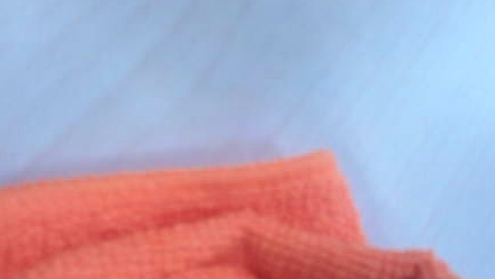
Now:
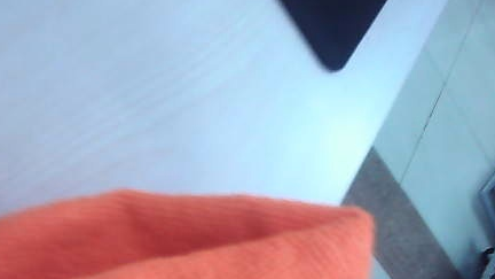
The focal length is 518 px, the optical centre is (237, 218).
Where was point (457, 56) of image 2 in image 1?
out of view
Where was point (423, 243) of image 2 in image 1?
out of view
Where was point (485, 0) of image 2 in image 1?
out of view
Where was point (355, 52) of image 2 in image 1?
out of view
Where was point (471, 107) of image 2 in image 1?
out of view
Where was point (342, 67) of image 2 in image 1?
out of view
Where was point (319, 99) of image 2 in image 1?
out of view
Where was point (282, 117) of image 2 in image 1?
out of view
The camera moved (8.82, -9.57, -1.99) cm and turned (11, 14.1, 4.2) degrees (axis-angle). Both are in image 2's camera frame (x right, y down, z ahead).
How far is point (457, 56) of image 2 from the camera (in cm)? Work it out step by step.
Same point in image 1: out of view, so can't triangulate
Depth by eye ~ 238.9 cm
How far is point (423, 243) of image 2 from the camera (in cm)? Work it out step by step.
Same point in image 1: out of view, so can't triangulate
Depth by eye ~ 193.8 cm
